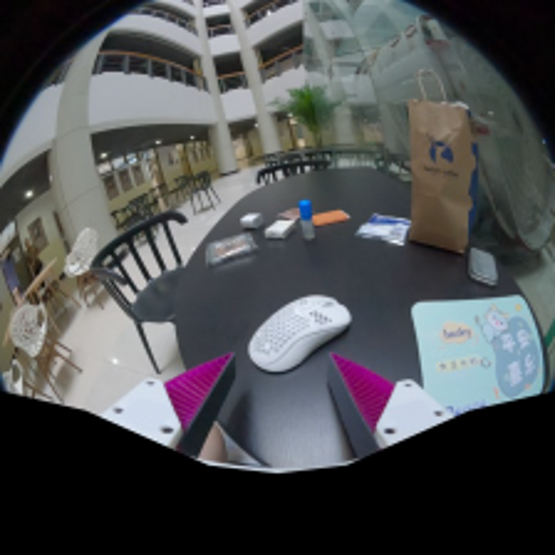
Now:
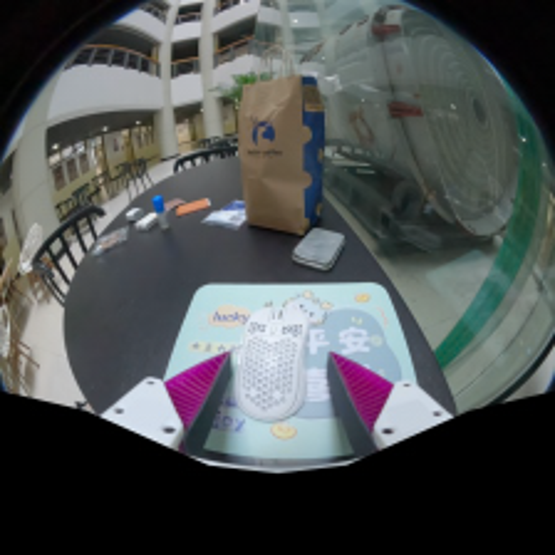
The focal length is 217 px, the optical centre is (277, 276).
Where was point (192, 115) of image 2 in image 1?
[246, 130]
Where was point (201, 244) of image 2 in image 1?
[377, 258]
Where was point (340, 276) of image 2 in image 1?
[502, 290]
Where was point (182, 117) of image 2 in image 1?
[236, 132]
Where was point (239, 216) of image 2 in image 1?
[397, 231]
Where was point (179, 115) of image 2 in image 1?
[234, 130]
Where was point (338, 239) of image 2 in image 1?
[490, 258]
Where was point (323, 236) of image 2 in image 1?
[480, 255]
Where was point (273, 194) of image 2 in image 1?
[446, 213]
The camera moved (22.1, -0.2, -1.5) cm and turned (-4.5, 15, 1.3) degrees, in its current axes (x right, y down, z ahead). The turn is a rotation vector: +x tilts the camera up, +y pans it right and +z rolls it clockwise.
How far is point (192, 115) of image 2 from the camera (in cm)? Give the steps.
Match in image 1: (246, 130)
Lens distortion: too large to triangulate
Depth ~ 554.2 cm
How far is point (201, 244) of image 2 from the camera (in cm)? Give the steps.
Match in image 1: (377, 258)
Lens distortion: too large to triangulate
Depth ~ 39.5 cm
